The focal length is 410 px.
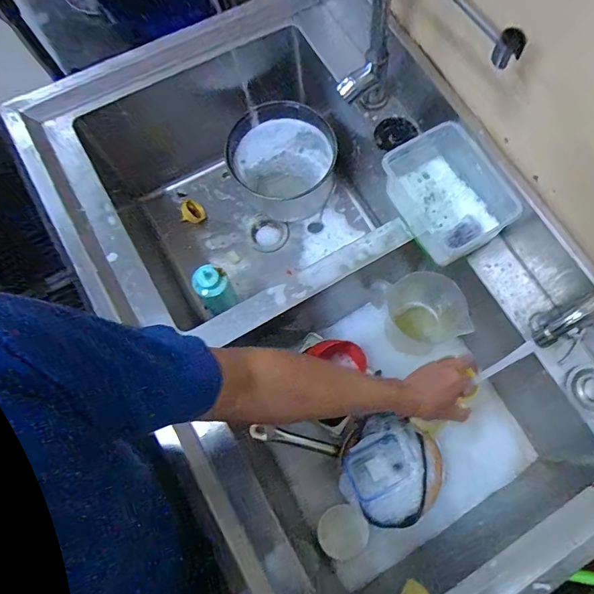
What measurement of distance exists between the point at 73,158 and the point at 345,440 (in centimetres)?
78.5

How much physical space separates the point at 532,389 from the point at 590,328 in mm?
257

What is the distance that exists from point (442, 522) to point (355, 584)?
0.213 metres

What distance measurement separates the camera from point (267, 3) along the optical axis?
103.2 centimetres

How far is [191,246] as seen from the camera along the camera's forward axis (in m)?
1.086

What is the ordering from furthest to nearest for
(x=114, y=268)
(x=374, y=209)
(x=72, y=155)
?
(x=374, y=209) > (x=72, y=155) > (x=114, y=268)

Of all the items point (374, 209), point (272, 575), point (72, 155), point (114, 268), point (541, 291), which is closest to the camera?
point (272, 575)

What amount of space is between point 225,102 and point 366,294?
59.5 cm

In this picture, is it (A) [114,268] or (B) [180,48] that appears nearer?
(A) [114,268]

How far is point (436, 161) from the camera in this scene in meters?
0.765

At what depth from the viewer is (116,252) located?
0.797m

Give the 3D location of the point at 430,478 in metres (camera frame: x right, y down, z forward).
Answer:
(0.260, 0.353, 0.744)

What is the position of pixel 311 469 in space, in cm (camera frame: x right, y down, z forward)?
(3.5, 35.2, 81.8)

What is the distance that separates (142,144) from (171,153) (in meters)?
0.075

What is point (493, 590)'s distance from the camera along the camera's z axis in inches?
20.68

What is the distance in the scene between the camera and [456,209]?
73.3 centimetres

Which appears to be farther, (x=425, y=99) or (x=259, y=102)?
(x=259, y=102)

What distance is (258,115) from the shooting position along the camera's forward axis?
114.1 cm

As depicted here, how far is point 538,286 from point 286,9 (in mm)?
865

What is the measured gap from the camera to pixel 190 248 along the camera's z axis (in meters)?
1.084

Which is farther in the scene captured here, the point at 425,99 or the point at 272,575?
the point at 425,99

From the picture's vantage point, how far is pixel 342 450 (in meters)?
0.813

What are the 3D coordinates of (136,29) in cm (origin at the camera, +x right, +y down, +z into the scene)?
(-49.4, -84.6, 148.8)
